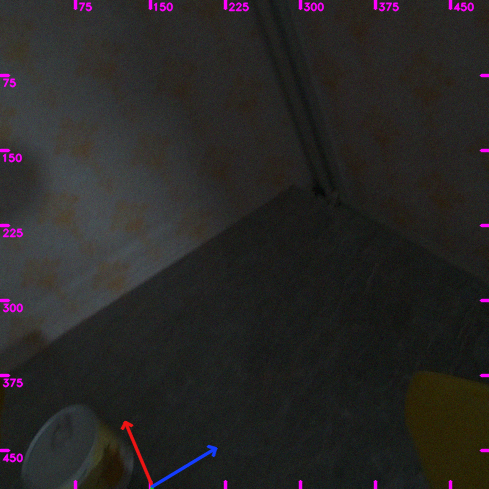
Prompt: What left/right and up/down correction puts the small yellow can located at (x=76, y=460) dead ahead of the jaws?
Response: Go 106mm left and 233mm down.

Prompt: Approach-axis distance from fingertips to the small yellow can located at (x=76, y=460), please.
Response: I'd say 145mm.

